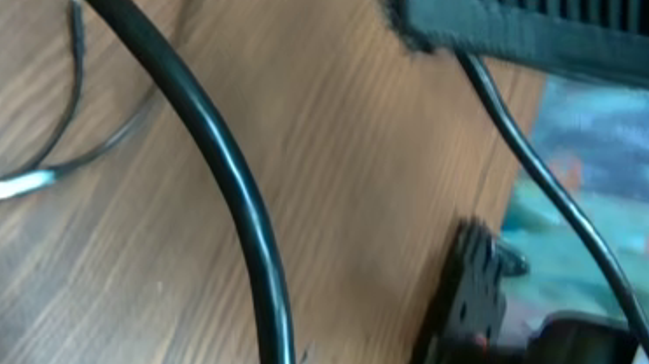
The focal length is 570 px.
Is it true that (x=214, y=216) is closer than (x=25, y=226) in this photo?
No

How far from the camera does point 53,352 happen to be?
302 millimetres

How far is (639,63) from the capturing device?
13.3cm

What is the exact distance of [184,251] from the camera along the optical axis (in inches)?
14.34

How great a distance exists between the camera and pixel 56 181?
0.319 m

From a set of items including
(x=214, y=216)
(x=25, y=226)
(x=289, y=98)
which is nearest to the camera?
(x=25, y=226)

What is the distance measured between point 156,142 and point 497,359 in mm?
293

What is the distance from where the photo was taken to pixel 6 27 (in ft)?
1.031

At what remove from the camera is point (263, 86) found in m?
0.429

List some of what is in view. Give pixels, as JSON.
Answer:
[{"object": "cord", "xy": [235, 189]}]

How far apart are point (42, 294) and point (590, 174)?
99.3cm

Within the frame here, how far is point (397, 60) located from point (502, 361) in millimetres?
277

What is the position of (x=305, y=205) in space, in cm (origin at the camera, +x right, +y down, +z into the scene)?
(-1.5, 1.8, 43.7)

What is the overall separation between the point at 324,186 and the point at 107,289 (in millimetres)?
189

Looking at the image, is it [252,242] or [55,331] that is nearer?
[252,242]

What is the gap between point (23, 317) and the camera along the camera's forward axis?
29.5 cm

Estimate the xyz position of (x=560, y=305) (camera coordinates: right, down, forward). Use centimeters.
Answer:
(57.4, 30.2, 140.8)

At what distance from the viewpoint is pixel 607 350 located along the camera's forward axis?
37.4cm
